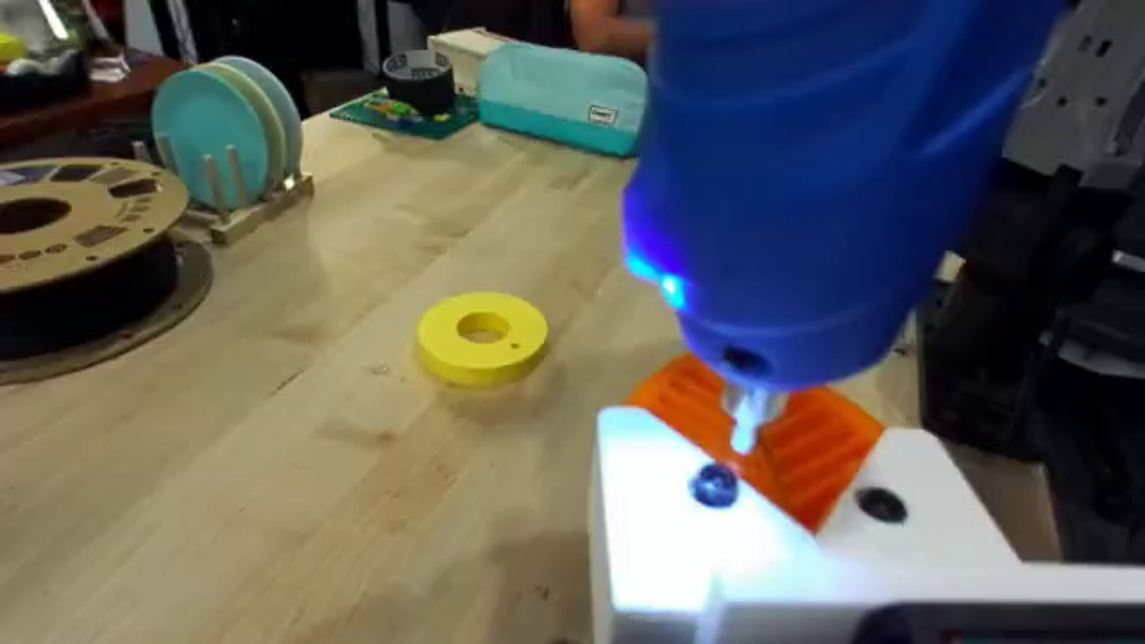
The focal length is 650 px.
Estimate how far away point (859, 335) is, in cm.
9.1
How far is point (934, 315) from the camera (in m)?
0.492
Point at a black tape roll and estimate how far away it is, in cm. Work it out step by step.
Position in the image: (415, 70)
Endpoints: (386, 86), (454, 80)
Apparent size = √((454 − 386)² + (86 − 80)²) = 68 px
Actual size ≈ 8.2 cm
Depth = focal length × actual size / apparent size = 650 × 8.2 / 68 = 78.4 cm
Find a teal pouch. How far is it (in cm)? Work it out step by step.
Position in the image: (562, 95)
Endpoints: (552, 138), (569, 50)
Apparent size = √((569 − 552)² + (138 − 50)²) = 90 px
Actual size ≈ 10.2 cm
Depth = focal length × actual size / apparent size = 650 × 10.2 / 90 = 73.7 cm
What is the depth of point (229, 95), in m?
0.541
